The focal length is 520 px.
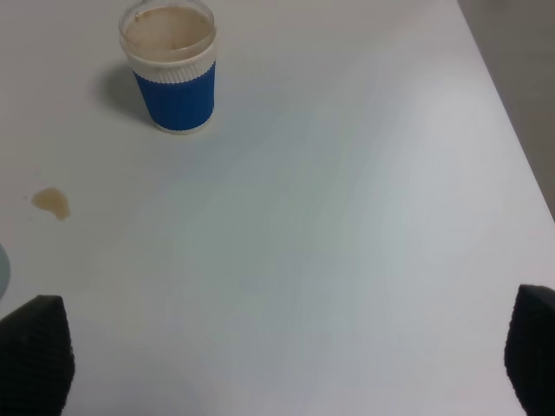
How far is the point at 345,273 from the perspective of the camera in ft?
1.24

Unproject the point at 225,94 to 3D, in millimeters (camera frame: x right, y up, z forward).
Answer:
(-48, 110, 495)

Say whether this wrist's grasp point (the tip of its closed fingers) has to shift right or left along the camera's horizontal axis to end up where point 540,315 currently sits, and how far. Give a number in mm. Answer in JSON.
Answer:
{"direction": "right", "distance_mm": 49}

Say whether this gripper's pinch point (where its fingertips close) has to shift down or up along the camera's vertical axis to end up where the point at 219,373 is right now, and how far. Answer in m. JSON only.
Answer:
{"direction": "down", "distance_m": 0.072}

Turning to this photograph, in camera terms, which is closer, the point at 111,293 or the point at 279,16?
the point at 111,293

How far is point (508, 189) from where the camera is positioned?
432mm

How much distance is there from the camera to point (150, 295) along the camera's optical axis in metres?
0.36

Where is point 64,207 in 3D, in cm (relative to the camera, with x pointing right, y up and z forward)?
(-16.4, 0.3, 40.8)

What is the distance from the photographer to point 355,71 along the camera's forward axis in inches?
20.55

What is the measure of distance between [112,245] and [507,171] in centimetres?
32.6

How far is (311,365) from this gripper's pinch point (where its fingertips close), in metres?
0.23

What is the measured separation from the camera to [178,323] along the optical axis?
352 millimetres

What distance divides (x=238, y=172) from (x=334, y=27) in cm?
23.1

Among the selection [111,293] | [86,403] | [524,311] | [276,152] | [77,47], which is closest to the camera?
[524,311]

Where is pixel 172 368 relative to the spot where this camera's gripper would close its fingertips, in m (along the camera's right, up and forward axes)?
(-0.070, -0.069, 0.213)

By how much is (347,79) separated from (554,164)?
61.2 cm

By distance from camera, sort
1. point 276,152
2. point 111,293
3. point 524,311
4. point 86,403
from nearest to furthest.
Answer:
point 524,311, point 86,403, point 111,293, point 276,152

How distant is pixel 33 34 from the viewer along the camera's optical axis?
0.54 meters

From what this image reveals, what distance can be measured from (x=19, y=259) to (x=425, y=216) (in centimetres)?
30.5

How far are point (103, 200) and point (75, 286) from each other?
3.02 inches

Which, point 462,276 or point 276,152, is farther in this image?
point 276,152

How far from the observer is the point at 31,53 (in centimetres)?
52.2

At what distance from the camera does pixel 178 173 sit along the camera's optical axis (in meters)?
0.43

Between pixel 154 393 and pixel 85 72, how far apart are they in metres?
0.33

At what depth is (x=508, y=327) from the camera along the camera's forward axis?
1.172 ft

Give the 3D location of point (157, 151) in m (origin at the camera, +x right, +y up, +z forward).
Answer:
(-0.101, 0.051, 0.448)
